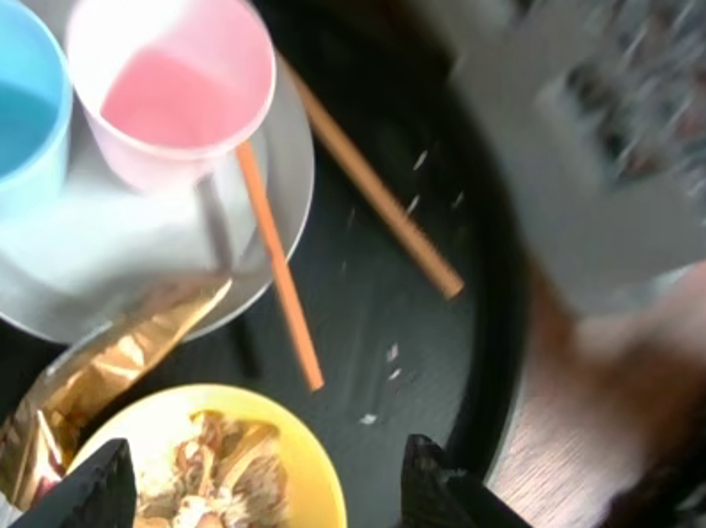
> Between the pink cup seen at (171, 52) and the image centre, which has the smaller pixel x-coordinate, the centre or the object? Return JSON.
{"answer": "the object"}
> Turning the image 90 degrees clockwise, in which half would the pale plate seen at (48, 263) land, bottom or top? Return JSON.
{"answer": "top"}
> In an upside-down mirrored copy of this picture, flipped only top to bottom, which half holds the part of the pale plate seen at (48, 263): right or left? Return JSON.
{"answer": "left"}
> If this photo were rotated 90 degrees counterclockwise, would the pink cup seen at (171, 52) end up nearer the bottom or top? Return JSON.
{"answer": "bottom"}
